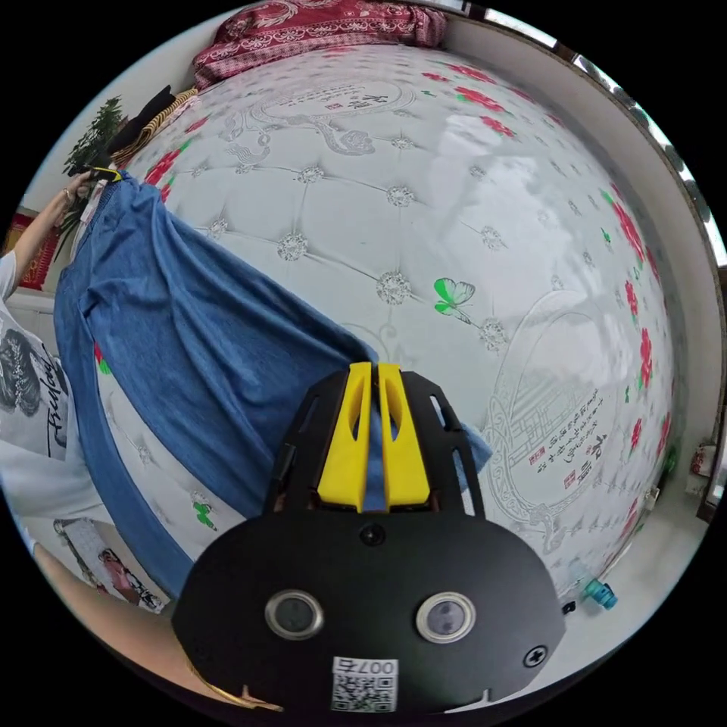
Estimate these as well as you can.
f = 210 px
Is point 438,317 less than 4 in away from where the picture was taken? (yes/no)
No.

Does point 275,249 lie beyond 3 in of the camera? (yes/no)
Yes.

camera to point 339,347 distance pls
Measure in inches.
6.4 in.

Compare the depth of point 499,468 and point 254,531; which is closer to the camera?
Point 254,531.

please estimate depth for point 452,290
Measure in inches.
6.5 in.

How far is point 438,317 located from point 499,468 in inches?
6.3 in.

